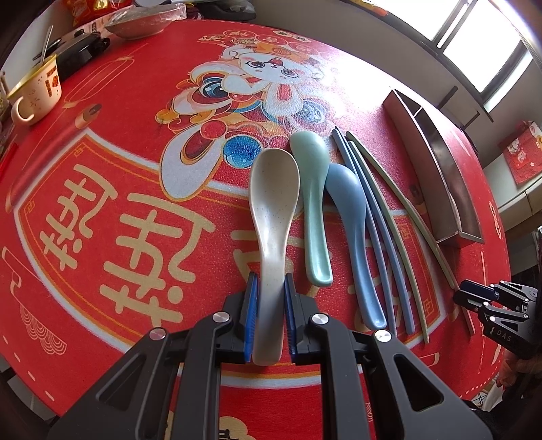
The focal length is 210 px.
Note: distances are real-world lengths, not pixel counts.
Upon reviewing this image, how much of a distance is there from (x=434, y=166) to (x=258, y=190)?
0.715 ft

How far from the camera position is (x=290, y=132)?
192 mm

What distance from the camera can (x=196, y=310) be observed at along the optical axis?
11.5 centimetres

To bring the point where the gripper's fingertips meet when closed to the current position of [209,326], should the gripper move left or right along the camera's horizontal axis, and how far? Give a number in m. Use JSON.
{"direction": "left", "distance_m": 0.022}

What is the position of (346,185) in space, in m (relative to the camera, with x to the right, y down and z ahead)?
(0.062, -0.032, 0.157)

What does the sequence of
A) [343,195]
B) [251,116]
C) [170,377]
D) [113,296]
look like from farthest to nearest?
[251,116] → [343,195] → [113,296] → [170,377]

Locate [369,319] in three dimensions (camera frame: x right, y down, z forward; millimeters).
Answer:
(69, 65, 123)

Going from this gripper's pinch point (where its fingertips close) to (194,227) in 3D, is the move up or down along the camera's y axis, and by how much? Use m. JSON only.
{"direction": "up", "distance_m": 0.033}

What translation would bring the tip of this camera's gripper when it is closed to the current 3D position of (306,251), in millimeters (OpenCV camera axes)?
(25, -17, 8)

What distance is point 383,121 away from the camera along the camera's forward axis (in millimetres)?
258

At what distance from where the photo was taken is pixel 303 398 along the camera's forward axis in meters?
0.104

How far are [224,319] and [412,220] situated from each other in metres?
0.210

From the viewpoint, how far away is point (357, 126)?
0.750ft

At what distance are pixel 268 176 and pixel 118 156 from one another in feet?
0.441

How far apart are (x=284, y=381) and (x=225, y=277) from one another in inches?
3.17

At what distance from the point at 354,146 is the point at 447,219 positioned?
0.439 ft

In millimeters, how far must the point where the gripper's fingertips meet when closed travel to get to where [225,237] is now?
40

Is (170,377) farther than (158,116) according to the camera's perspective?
No

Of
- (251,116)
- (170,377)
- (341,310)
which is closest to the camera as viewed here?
(170,377)

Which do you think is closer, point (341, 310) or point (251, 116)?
point (341, 310)

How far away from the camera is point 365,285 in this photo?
138mm

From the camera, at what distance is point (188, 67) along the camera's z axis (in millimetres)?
212

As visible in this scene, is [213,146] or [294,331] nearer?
[294,331]

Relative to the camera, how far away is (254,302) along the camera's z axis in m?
0.094

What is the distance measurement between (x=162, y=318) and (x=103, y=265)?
0.186 feet

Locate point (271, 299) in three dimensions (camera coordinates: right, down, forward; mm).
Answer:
(1, 41, 111)

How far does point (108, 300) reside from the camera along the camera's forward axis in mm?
101
